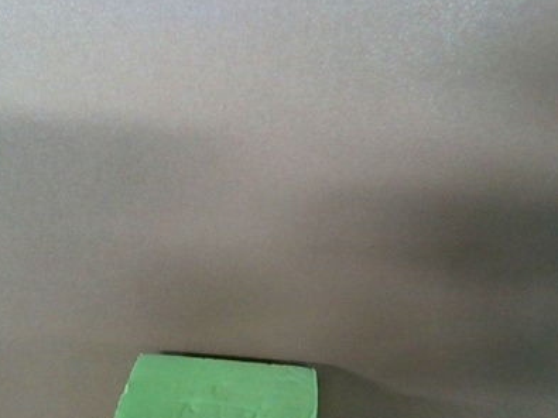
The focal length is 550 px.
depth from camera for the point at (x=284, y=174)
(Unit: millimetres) The depth is 172 millimetres.
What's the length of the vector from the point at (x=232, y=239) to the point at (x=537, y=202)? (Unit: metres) Looks like 0.095 metres.
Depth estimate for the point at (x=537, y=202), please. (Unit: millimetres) 174 millimetres from the camera.
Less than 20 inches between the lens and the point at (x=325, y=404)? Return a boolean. true
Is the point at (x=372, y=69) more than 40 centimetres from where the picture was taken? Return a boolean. false
